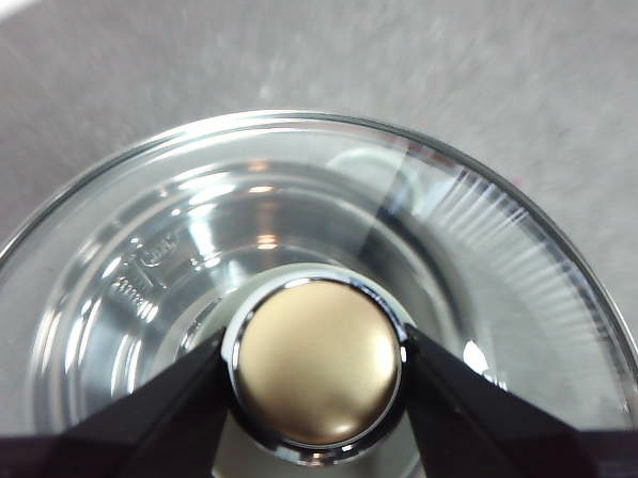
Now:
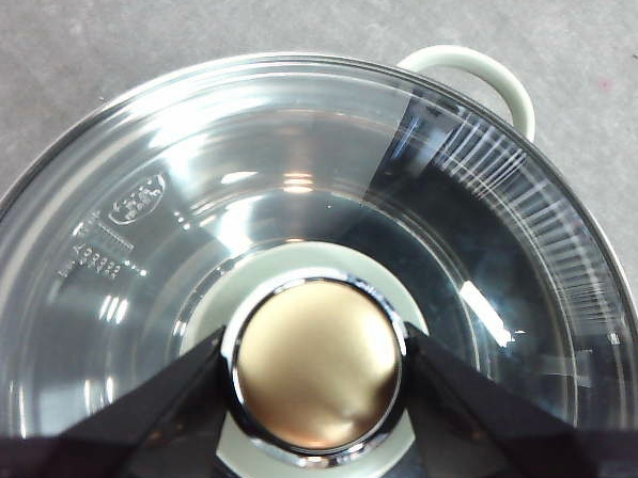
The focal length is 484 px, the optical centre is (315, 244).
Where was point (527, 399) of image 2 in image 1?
on the gripper
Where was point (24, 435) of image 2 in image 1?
on the gripper
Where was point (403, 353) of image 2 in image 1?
moved
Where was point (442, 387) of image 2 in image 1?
on the gripper
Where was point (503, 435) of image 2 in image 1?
on the gripper
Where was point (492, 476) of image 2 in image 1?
on the gripper
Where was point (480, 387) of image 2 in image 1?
on the gripper
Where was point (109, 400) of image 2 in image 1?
moved
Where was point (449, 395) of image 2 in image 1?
on the gripper
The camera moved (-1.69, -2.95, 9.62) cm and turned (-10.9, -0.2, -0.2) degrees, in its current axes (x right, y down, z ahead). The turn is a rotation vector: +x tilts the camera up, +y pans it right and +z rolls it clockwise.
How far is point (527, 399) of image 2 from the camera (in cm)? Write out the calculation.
Match in image 1: it moves with the camera, so can't triangulate
Estimated depth ≈ 10.3 cm
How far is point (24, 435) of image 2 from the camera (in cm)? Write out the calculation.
Match in image 1: it moves with the camera, so can't triangulate
Estimated depth ≈ 7.9 cm
